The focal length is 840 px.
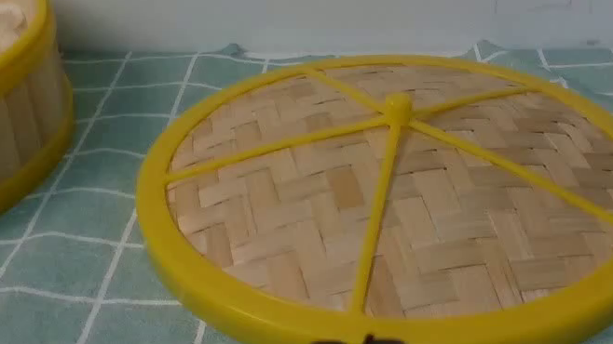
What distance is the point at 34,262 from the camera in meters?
0.380

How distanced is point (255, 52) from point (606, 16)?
236mm

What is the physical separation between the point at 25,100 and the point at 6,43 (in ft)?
0.278

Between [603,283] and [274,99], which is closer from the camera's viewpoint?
[603,283]

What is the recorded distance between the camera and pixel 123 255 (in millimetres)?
384

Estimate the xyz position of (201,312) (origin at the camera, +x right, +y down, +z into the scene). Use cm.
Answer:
(-4.3, 5.8, 34.5)

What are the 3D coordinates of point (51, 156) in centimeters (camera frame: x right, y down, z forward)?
(-13.1, -0.8, 43.7)

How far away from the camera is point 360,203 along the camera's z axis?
0.379 meters

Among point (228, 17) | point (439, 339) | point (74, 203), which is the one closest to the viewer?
point (439, 339)

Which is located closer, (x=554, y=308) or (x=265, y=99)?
(x=554, y=308)

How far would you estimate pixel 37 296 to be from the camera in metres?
0.361

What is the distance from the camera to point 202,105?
18.66 inches

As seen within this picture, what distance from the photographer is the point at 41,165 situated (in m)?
0.427

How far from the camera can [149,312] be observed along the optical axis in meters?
0.352

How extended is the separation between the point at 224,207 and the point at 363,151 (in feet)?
0.247

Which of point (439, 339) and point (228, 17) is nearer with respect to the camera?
point (439, 339)

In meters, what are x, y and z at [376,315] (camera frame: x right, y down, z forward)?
(0.027, 0.055, 0.323)

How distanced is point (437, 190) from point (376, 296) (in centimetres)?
7.7

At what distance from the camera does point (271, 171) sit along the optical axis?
40.2 centimetres

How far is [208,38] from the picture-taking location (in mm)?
577

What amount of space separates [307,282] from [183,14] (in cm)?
28.5

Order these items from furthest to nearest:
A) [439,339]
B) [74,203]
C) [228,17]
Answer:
[228,17], [74,203], [439,339]

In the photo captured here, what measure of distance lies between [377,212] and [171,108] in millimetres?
181
